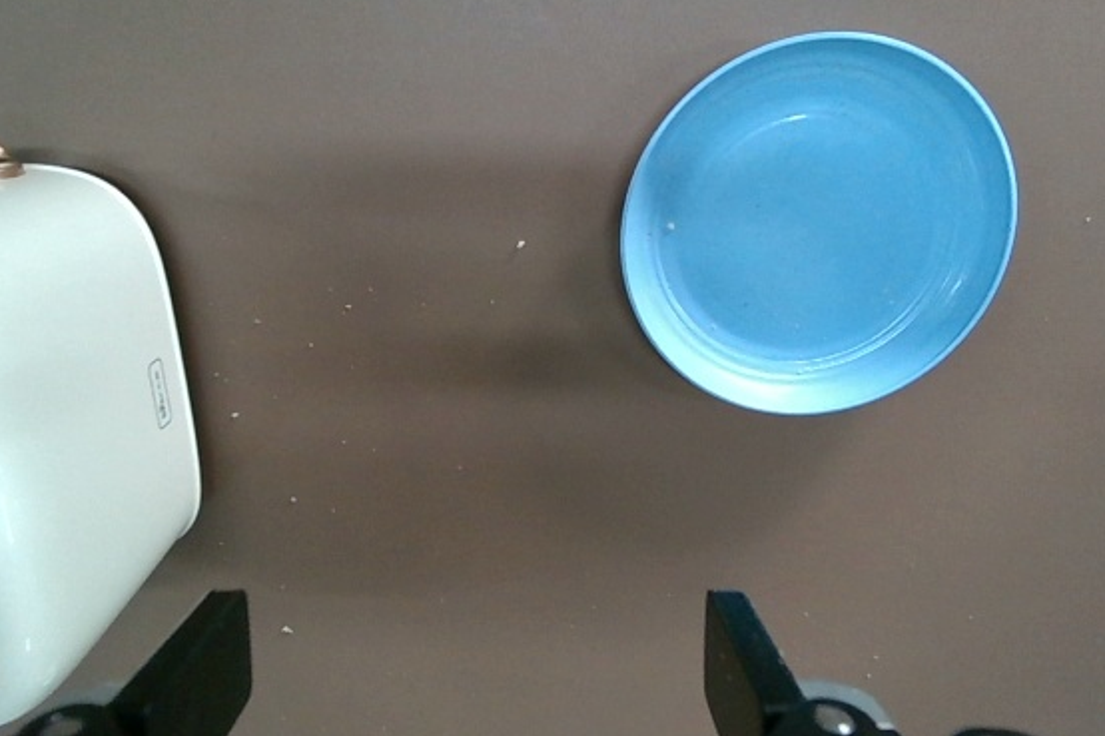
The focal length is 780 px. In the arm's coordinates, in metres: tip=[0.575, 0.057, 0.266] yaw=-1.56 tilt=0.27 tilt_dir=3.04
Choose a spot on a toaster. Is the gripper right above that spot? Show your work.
Toaster: at (40, 459)
Spot straight below the gripper: (524, 249)
Gap right in the picture ≈ -0.192 m
Gap up in the picture ≈ -0.045 m
Picture right, in the arm's axes = (cos(yaw), sin(yaw)) = (cos(-1.56), sin(-1.56)) = (0.011, -1.000)
Picture up, in the arm's axes = (-sin(yaw), cos(yaw)) = (1.000, 0.011)
Move = gap right * picture right + gap up * picture up = -0.192 * (0.011, -1.000) + (-0.045) * (1.000, 0.011) = (-0.047, 0.192) m
Target = tip + move = (0.575, 0.057) + (-0.047, 0.192) = (0.528, 0.249) m
Distance to move = sqrt((-0.047)^2 + 0.192^2) = 0.198 m
Lined up (within 0.02 m)? 0.198 >= 0.02, so no
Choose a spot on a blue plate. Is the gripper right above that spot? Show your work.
Blue plate: at (822, 206)
Spot straight below the gripper: (524, 249)
Gap right in the picture ≈ 0.158 m
Gap up in the picture ≈ 0.022 m
Picture right, in the arm's axes = (cos(yaw), sin(yaw)) = (cos(-1.56), sin(-1.56)) = (0.011, -1.000)
Picture up, in the arm's axes = (-sin(yaw), cos(yaw)) = (1.000, 0.011)
Move = gap right * picture right + gap up * picture up = 0.158 * (0.011, -1.000) + 0.022 * (1.000, 0.011) = (0.024, -0.158) m
Target = tip + move = (0.575, 0.057) + (0.024, -0.158) = (0.599, -0.101) m
Distance to move = sqrt(0.024^2 + (-0.158)^2) = 0.160 m
Lined up (within 0.02 m)? 0.160 >= 0.02, so no
